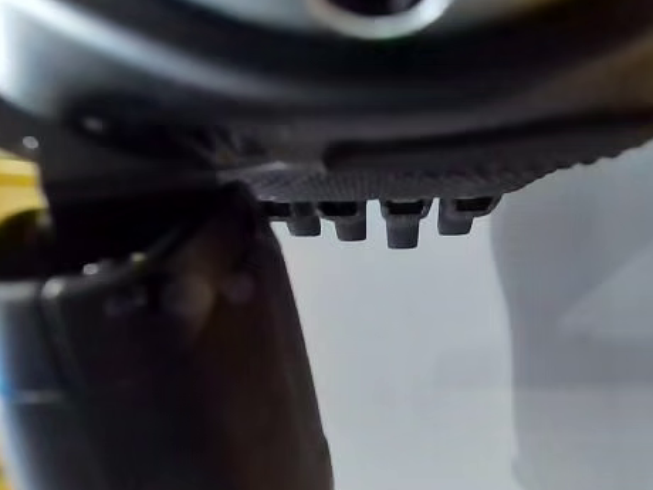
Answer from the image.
Range to the surface at (636, 50)? Report lengths in inches. Answer in a sentence. The camera is 2.3 in from the surface at (636, 50).
Range to the surface at (408, 105)? Report lengths in inches. Answer in a sentence. The camera is 2.8 in from the surface at (408, 105).
Range to the surface at (469, 154)? Report lengths in inches. Answer in a sentence. The camera is 3.0 in from the surface at (469, 154).
